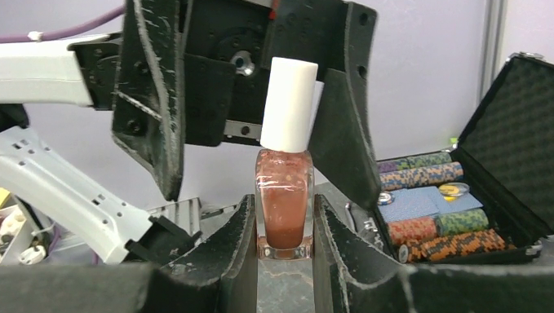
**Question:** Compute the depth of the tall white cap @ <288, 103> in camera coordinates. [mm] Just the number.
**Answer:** 117

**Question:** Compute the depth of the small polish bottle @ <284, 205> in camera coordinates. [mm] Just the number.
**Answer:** 117

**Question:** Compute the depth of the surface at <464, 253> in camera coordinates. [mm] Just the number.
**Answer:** 471

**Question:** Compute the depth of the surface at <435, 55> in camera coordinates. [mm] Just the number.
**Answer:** 779

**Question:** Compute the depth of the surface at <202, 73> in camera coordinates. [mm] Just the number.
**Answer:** 196

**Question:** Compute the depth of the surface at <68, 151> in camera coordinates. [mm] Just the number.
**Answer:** 682

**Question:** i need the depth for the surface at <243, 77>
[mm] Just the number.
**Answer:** 218

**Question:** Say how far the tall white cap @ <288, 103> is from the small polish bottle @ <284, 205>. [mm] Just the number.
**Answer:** 34

